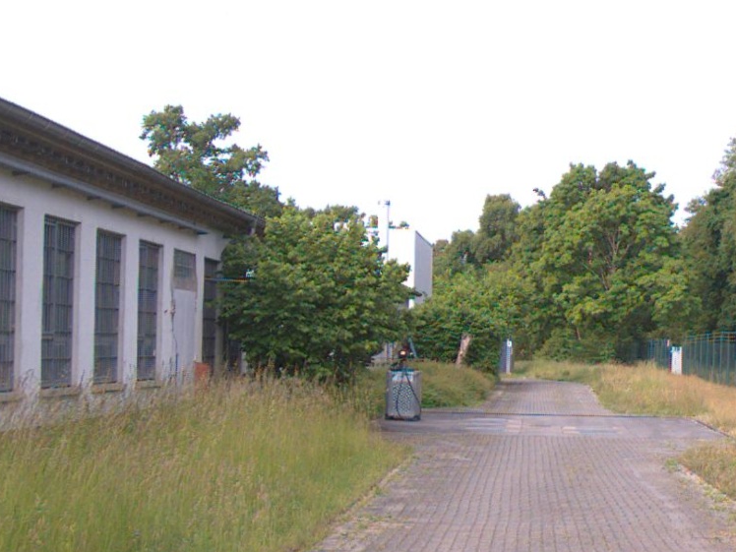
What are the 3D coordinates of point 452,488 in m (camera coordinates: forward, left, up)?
(20.11, -1.05, -2.56)

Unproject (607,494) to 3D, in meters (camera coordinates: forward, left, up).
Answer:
(19.44, -2.95, -2.58)

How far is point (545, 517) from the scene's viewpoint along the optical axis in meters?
16.7

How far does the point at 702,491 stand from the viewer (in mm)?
19930

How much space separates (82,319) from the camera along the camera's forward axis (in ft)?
77.1

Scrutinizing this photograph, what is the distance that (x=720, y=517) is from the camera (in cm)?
1663

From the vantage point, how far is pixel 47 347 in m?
22.3

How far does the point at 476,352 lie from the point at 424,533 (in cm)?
5045

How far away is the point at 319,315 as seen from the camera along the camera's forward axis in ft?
103

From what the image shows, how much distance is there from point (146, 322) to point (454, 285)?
165ft

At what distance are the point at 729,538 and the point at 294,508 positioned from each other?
4126 millimetres

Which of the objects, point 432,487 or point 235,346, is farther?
point 235,346

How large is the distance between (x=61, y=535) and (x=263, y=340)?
21912mm

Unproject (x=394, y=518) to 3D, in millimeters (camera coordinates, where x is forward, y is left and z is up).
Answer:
(16051, -263, -2328)

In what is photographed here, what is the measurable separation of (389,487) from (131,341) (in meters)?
7.58

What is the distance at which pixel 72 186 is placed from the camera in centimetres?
2217

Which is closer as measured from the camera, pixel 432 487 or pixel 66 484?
pixel 66 484

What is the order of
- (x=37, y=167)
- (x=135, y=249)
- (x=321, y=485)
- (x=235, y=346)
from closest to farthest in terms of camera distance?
(x=321, y=485), (x=37, y=167), (x=135, y=249), (x=235, y=346)

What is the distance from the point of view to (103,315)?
25.0m

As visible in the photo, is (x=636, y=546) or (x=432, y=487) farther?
(x=432, y=487)

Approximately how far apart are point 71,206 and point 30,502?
1377 cm

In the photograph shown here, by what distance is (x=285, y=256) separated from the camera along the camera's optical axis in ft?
106

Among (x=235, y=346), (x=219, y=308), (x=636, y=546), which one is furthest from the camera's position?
(x=235, y=346)
